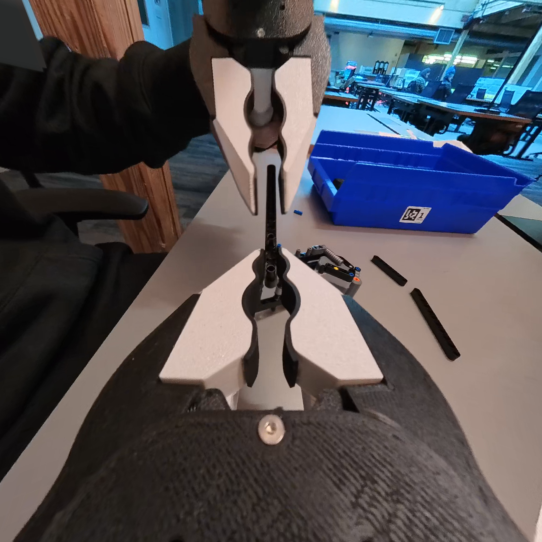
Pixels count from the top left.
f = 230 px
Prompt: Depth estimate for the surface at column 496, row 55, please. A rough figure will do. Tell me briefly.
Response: I'd say 186 inches.

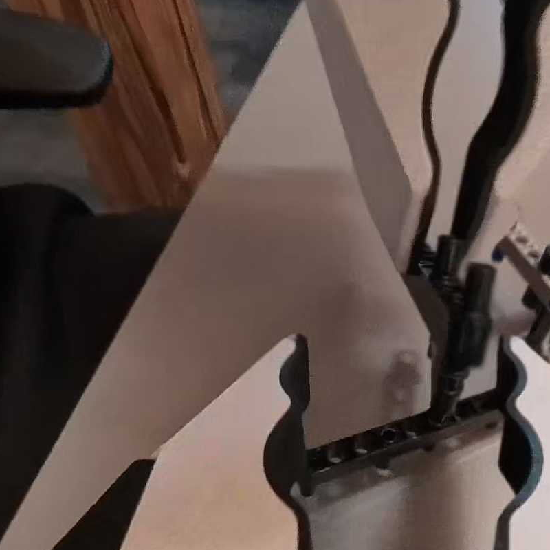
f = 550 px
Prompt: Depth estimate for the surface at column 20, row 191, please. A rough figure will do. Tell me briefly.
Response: I'd say 15 inches.

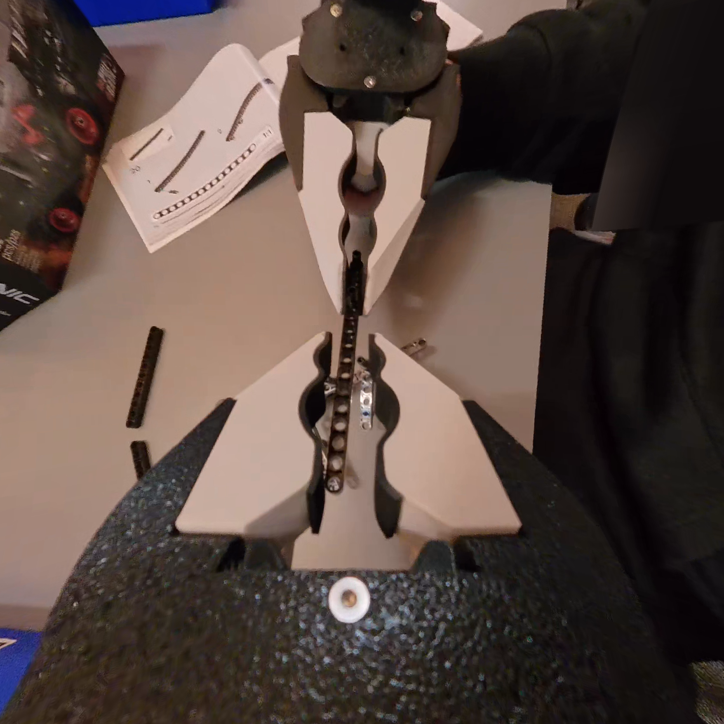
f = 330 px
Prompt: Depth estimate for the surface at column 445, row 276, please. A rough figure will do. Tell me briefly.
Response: I'd say 11 inches.

